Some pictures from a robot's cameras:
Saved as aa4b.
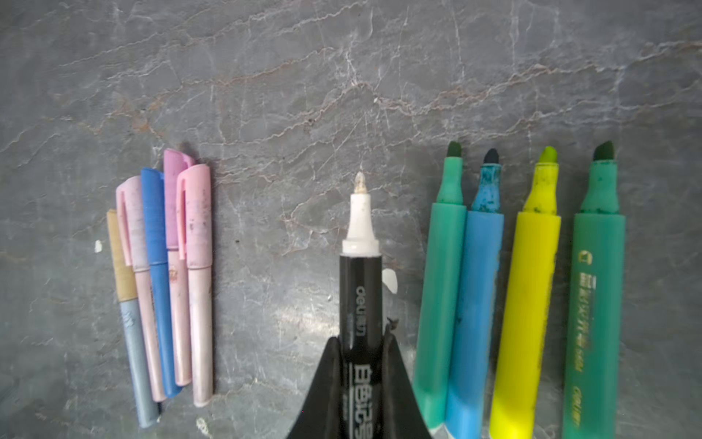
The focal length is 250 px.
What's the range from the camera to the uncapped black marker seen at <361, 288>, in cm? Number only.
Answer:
8.2
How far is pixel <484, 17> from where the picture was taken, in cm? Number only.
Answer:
11.4
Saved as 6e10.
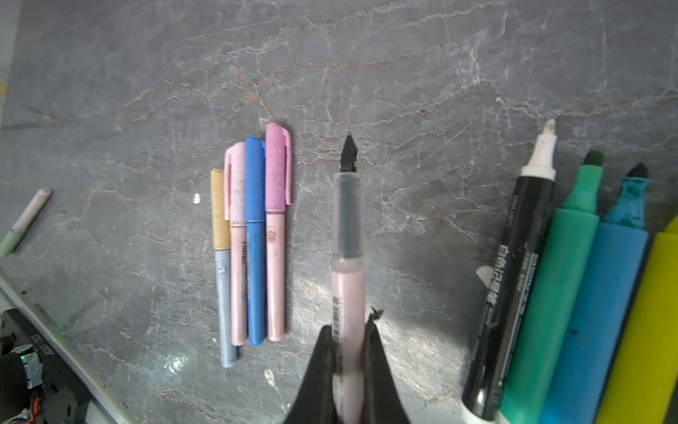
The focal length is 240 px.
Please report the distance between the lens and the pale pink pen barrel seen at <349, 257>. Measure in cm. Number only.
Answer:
8.5
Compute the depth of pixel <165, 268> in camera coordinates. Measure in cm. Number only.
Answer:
21.6
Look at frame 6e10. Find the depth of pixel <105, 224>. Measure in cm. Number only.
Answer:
25.5
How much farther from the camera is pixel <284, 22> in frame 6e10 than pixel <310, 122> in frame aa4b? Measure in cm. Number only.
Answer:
4.0
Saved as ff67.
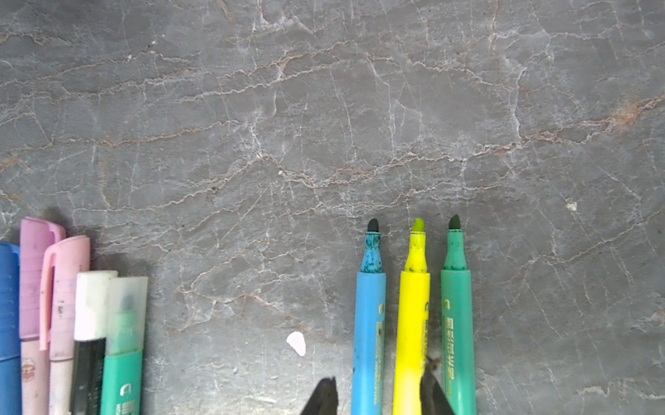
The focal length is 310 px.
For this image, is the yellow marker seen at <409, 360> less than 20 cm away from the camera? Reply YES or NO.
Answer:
YES
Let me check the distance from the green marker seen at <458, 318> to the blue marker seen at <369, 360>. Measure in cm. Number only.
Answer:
4.7
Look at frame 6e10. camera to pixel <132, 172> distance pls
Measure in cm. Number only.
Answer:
24.0
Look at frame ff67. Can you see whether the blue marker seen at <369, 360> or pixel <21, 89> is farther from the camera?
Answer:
pixel <21, 89>
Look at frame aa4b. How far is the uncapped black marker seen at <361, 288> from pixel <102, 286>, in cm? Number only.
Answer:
22.2
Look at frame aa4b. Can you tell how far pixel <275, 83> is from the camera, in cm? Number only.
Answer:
14.4
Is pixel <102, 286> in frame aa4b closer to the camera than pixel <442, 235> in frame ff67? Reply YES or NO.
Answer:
NO
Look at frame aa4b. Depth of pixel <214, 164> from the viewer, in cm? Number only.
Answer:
15.7
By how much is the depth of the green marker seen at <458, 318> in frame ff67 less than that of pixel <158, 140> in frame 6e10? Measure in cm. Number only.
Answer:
8.7
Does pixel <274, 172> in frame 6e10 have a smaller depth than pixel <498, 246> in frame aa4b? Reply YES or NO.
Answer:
NO
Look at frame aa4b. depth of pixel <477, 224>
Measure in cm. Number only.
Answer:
10.4
